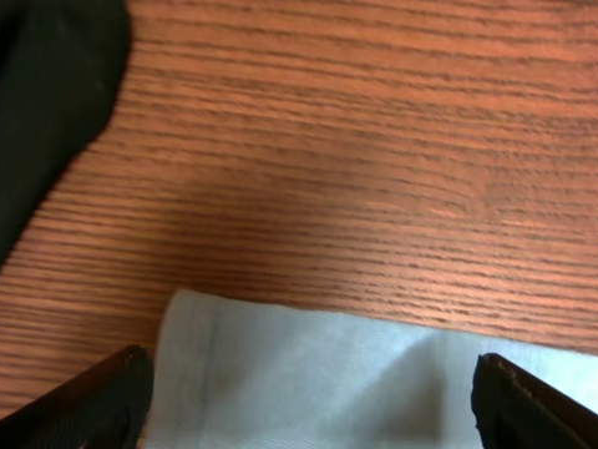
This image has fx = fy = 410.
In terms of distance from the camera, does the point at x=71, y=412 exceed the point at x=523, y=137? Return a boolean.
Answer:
False
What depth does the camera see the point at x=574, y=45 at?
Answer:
13.6 cm.
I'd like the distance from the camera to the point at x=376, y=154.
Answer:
The depth is 13.2 cm.
